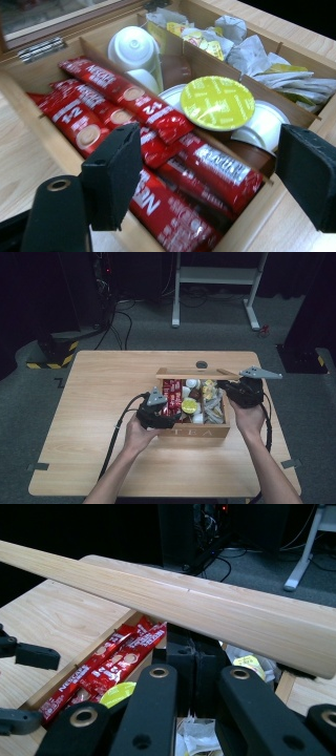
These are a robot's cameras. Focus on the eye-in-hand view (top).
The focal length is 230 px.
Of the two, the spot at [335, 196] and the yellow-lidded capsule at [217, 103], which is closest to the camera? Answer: That would be the spot at [335, 196].
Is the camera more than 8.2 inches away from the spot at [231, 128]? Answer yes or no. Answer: no
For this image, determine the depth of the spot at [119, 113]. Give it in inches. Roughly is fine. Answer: About 6 inches from the camera.
